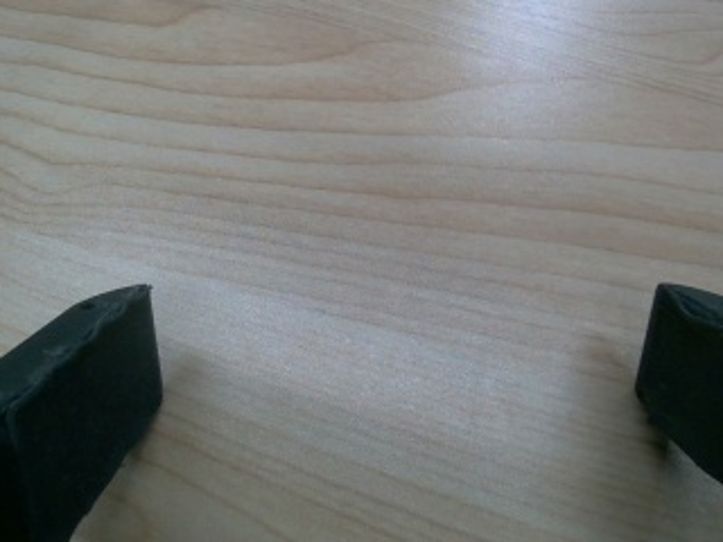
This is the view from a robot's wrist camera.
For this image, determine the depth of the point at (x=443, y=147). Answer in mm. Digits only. 125
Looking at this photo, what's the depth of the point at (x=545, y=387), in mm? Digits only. 98
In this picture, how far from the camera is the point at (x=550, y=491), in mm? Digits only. 89
